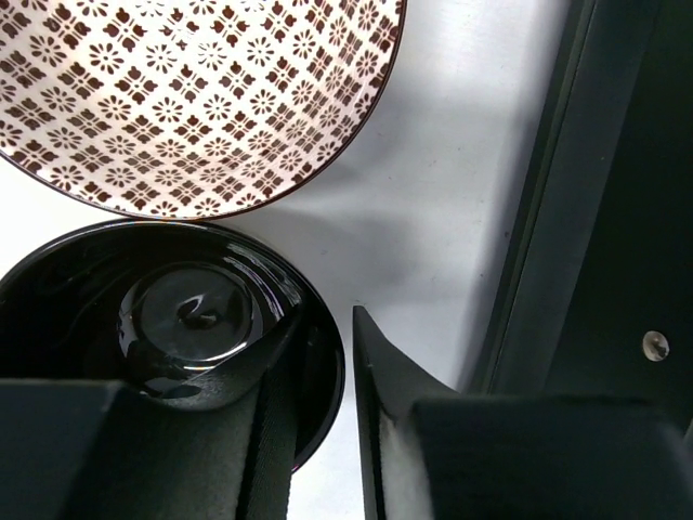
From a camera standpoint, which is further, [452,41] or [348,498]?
[348,498]

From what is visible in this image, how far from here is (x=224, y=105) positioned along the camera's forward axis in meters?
0.150

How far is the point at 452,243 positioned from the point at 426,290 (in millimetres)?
26

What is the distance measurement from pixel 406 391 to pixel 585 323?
0.094 metres

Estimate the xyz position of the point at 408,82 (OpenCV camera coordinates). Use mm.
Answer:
(25, -72, 168)

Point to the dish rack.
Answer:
(606,217)

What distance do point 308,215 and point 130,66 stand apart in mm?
83

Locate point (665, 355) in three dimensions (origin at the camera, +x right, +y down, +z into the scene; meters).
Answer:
(0.087, 0.025, 0.114)

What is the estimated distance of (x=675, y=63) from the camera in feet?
0.370

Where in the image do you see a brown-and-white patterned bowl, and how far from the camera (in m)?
(196,88), 0.149 m

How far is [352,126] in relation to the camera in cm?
11.5

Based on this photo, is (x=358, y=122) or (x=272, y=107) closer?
(x=358, y=122)

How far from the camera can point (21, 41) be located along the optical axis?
11.7 cm

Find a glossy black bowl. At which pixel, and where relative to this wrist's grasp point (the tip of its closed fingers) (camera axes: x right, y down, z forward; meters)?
(164, 314), offset (-0.069, 0.004, 0.027)

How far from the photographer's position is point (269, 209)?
17.8 centimetres

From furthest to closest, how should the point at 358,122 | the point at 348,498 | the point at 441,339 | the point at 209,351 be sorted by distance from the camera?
the point at 348,498, the point at 441,339, the point at 209,351, the point at 358,122

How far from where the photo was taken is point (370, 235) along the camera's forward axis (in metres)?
0.189

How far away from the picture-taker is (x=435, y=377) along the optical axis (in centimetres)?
8.4

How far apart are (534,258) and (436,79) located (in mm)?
81

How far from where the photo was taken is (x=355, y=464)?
237mm
